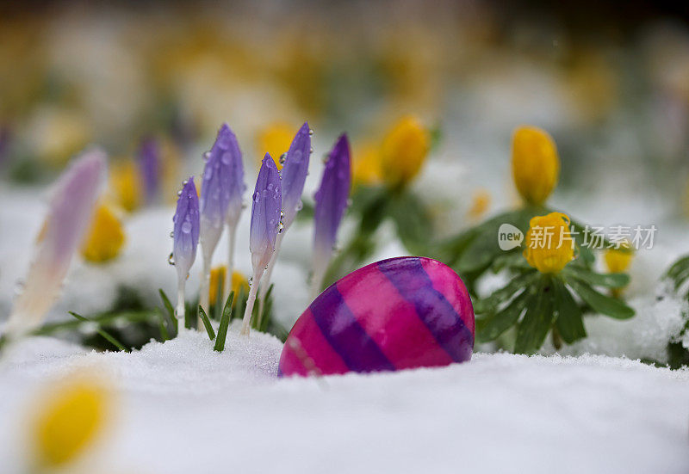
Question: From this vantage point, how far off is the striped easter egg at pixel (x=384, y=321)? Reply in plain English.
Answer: It's 24.0 cm away.

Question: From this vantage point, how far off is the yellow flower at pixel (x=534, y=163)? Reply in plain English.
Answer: It's 31.5 cm away.

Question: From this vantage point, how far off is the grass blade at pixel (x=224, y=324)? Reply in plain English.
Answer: It's 25.3 cm away.

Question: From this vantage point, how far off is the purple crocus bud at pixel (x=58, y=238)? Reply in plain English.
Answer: It's 21.5 cm away.

